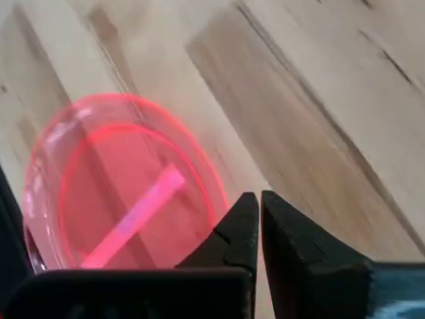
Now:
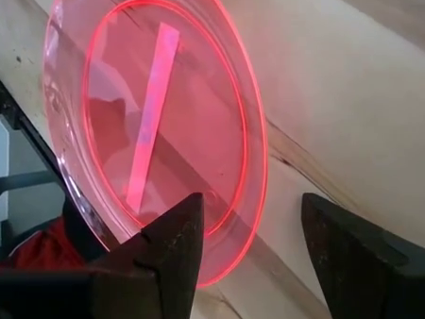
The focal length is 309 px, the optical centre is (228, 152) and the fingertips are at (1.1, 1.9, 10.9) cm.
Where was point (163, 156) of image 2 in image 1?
[135, 250]
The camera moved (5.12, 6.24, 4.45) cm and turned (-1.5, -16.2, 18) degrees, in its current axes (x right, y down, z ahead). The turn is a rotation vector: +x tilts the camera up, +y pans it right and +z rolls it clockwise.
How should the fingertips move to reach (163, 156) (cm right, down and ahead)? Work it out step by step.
Same point in image 1: (135, 250)
Lens distortion: small
Corrected for the turn = (135, 250) rotated by (1.5, 16.2, -18) degrees = (256, 248)
Disparity in x = 256 - 163 = 93 px
Pixels from centre = 256 - 228 = 28 px
Depth = (focal length * move right - pixels from centre * move ahead) / disparity = (309 * 5.12 - 28 * 4.45) / 93 = (1582.08 - 124.6) / 93 = 1457.48 / 93 = 15.7 cm
Right of the camera = (x - centre x) * depth / focal length = (163 - 228) * 15.7 / 309 = -3.3 cm
Down from the camera = (y - centre y) * depth / focal length = (156 - 152) * 15.7 / 309 = 0.2 cm
Offset = (right, down, depth) - fingertips = (-3.3, 0.2, 15.7) - (1.1, 1.9, 10.9) = (-4.4, -1.7, 4.8) cm
Would closing now pinch that exact spot? no
